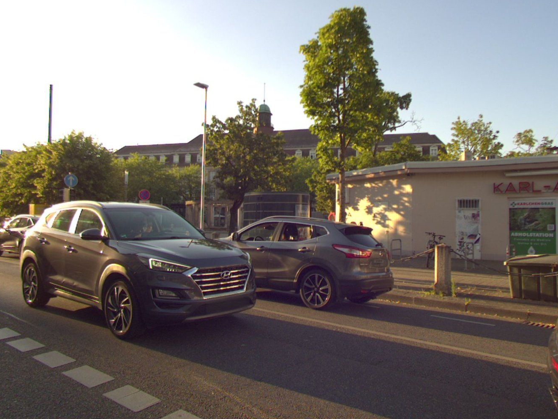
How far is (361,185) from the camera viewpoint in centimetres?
2140

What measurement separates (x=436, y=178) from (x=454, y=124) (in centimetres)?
1791

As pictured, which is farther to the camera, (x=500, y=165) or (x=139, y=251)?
(x=500, y=165)

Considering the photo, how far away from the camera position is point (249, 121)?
22.7 metres

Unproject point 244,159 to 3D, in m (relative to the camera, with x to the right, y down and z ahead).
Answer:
(-1.82, -2.53, 21.91)

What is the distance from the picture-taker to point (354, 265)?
689 centimetres

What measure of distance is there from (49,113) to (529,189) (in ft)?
97.6

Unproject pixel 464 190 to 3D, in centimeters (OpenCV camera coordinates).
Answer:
(774, -77, 1791)

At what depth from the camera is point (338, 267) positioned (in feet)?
22.9

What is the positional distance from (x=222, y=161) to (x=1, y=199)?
22132 millimetres

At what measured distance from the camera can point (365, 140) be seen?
455 inches

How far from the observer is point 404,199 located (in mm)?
19017

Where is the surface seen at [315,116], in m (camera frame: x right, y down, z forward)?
(0.96, -2.39, 11.11)

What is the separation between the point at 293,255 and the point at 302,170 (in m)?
64.8

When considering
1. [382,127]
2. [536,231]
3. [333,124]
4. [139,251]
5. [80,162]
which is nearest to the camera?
[139,251]

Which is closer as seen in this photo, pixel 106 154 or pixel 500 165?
pixel 500 165

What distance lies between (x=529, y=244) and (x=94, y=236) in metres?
16.8

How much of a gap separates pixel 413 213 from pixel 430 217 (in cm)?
73

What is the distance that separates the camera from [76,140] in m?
28.3

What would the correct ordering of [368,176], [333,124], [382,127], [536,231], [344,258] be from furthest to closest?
[368,176], [536,231], [382,127], [333,124], [344,258]

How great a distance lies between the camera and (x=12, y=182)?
100.0 feet

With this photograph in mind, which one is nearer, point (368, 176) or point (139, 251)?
point (139, 251)

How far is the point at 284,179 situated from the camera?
23.9m
